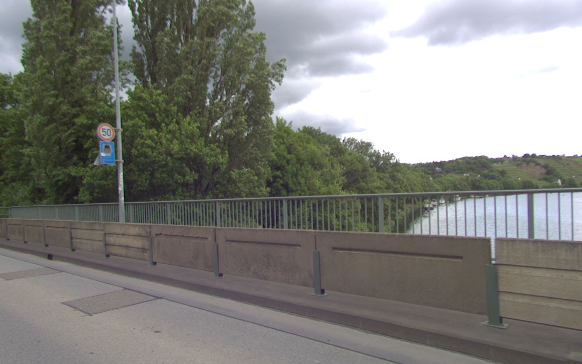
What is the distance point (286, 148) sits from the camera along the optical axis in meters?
54.1

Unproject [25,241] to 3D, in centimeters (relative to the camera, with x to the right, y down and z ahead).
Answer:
(-900, 195, 1309)

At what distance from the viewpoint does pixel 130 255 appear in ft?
27.3

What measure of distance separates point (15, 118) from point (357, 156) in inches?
1858

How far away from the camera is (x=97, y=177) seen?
82.0 feet

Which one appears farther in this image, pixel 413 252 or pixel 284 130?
pixel 284 130

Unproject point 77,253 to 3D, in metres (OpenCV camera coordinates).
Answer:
(-5.96, 1.93, 10.80)

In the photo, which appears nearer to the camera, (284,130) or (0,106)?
(0,106)

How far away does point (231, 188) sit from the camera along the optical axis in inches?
1084

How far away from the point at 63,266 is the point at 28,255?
10.2 ft

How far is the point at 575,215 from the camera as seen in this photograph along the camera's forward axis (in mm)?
5404

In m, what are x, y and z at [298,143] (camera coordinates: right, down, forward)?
(1.02, -5.27, 55.22)

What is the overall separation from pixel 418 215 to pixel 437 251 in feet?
10.4

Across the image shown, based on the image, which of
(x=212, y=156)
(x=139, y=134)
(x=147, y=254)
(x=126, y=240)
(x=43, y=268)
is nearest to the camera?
(x=147, y=254)

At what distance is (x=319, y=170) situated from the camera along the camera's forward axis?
2106 inches

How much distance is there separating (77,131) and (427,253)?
27574 millimetres

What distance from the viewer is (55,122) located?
27.7 m

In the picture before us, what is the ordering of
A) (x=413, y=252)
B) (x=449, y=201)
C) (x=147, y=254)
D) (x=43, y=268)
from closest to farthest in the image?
(x=413, y=252)
(x=449, y=201)
(x=147, y=254)
(x=43, y=268)

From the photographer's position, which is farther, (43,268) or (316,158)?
(316,158)

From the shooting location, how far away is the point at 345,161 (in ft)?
216

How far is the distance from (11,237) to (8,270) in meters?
5.90

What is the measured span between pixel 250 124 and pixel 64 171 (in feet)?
45.9

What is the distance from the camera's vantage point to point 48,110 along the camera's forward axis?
26061mm
